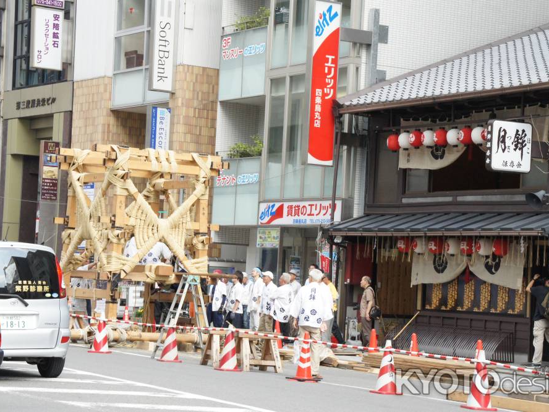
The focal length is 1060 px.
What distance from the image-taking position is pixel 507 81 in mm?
22176

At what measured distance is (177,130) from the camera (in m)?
34.1

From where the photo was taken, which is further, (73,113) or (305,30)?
(73,113)

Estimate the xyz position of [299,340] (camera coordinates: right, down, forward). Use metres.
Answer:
(0.41, 2.22, 17.50)

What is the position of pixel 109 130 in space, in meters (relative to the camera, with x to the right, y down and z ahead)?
(-5.93, -2.72, 38.01)

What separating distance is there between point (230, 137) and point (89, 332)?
12.6m

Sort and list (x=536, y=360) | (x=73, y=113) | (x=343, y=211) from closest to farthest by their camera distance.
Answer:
(x=536, y=360) → (x=343, y=211) → (x=73, y=113)

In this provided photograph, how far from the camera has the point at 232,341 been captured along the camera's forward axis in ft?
58.5

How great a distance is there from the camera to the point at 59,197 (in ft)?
132

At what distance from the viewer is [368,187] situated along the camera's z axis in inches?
1055

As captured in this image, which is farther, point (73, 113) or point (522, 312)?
point (73, 113)

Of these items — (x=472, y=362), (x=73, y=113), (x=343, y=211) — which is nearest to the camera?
(x=472, y=362)

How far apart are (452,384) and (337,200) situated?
9.87 metres

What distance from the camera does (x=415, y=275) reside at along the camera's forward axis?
24914mm

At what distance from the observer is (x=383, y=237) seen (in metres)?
25.5

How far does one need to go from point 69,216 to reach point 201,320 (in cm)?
384

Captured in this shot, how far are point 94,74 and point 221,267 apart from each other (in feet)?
32.8

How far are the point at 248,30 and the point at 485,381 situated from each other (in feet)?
61.8

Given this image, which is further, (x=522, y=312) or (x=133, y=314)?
(x=133, y=314)

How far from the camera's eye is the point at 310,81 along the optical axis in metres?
25.6

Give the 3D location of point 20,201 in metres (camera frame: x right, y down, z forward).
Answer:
(-10.67, -0.20, 44.63)

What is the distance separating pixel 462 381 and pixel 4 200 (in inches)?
1203

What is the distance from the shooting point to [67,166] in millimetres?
22352
